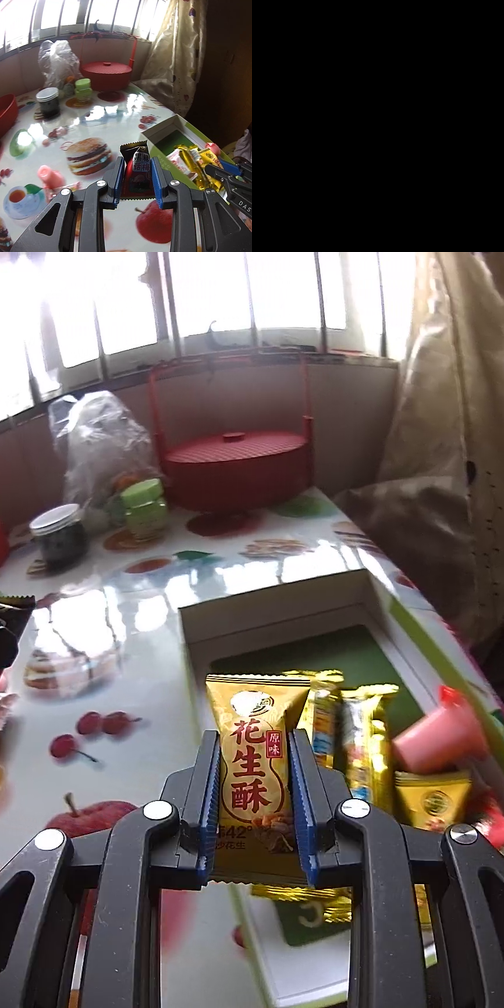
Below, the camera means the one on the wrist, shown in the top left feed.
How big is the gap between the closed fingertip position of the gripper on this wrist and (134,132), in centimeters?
16.4

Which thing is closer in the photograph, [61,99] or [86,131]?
[86,131]

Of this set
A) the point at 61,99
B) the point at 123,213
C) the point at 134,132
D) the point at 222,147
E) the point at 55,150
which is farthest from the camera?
the point at 222,147

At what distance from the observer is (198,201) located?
5.6 cm

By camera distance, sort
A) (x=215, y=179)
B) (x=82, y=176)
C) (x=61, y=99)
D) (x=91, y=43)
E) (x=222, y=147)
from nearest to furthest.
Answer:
(x=215, y=179), (x=82, y=176), (x=61, y=99), (x=91, y=43), (x=222, y=147)

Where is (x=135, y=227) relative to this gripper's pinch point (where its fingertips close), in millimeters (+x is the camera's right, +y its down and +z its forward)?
(0, 118, 6)

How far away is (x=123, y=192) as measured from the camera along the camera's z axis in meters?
0.100

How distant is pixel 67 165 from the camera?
0.201 m

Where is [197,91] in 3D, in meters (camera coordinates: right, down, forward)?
(0.580, -0.289, 0.817)

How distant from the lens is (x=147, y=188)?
0.100 meters

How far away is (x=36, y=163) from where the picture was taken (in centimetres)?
18.6

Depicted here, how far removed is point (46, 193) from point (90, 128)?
7.18 inches

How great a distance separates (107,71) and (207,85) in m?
0.778

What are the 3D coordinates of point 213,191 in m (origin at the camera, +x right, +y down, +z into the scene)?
(0.059, 0.045, 0.056)

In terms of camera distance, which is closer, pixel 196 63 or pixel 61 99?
pixel 61 99

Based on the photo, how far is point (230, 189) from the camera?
85 millimetres

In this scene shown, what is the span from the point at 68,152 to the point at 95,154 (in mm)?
59

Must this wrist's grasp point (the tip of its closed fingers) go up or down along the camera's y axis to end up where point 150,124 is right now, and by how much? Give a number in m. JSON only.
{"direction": "up", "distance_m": 0.043}

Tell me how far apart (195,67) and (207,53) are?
0.266 meters

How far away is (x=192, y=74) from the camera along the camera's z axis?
22.96 inches

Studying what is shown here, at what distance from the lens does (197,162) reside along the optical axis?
22.1 centimetres

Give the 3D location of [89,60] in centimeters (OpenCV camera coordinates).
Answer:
(-18.5, -32.4, 50.5)

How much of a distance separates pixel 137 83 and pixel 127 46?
0.246 m

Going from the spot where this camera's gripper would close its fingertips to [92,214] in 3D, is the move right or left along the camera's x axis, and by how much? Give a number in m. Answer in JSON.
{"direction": "left", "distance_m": 0.030}

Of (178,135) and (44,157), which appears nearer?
(44,157)

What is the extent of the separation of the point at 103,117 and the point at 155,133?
143 millimetres

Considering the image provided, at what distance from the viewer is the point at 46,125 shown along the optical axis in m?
0.267
